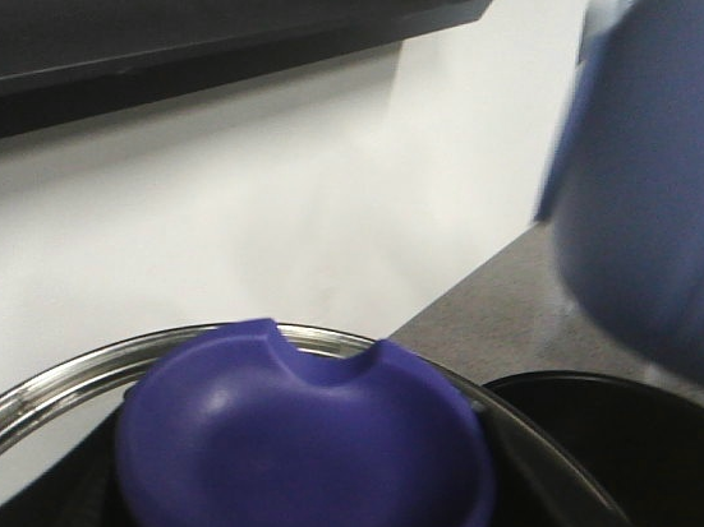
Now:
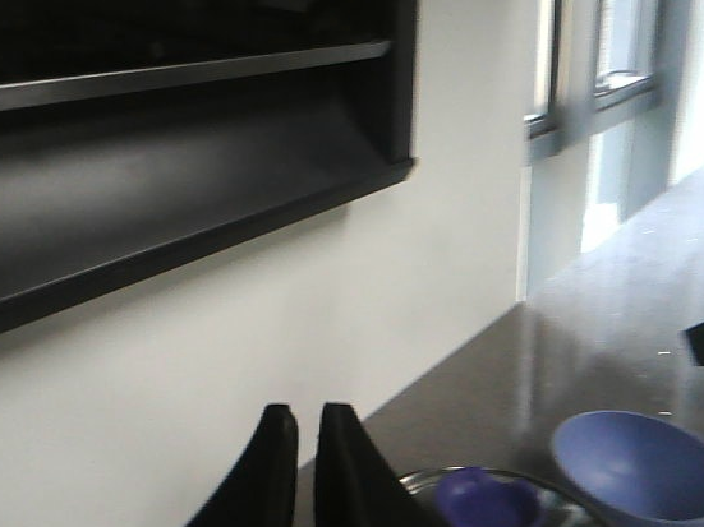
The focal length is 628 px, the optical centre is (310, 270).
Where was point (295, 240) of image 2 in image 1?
[333, 101]
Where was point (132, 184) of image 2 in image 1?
out of view
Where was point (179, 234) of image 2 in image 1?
[204, 36]
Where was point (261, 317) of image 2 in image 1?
[291, 199]
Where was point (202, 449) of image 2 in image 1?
hidden
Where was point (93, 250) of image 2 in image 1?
[80, 39]
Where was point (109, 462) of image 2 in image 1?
hidden
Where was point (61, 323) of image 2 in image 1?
[34, 176]
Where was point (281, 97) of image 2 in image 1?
out of view
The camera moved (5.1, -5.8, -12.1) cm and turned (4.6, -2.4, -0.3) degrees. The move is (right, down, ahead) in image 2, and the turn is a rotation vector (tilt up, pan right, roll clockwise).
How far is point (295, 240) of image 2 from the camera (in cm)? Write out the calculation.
Same point in image 1: (333, 101)
Lens distortion: small
With the camera's turn undone = (333, 101) rotated by (-4.6, 2.4, 0.3) degrees = (359, 154)
Parallax in y = 154 - 240 = -86 px
Pixels from centre = 154 - 270 = -116 px
Depth = (focal length * move down - pixels from centre * move ahead) / parallax = (628 * (-5.8) - (-116) * (-12.1)) / (-86) = (-3642.4 - 1403.6) / (-86) = -5046 / (-86) = 58.7 cm
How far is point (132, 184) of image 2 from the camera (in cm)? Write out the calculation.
Same point in image 1: out of view, so can't triangulate
Depth by eye ~ 40.2 cm
